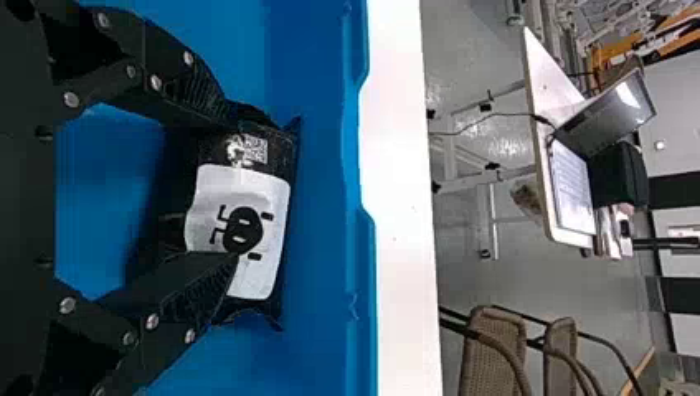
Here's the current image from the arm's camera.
Comparing how far the point at (228, 380) and the point at (553, 42) are from the camera, the nearer is the point at (228, 380).
From where the picture was taken, the point at (291, 228) is about 22.0 cm away.
The distance between the lens and the point at (335, 345) is 18.7 cm.
Measured from the camera, the point at (550, 320) is 284.1 cm away.
From the lens, the point at (180, 190) is about 18.5 cm away.
The point at (335, 345) and the point at (550, 320) sit about 321.6 cm from each other.
As the crow flies, the point at (553, 42) to the point at (311, 35) is 438.1 cm.
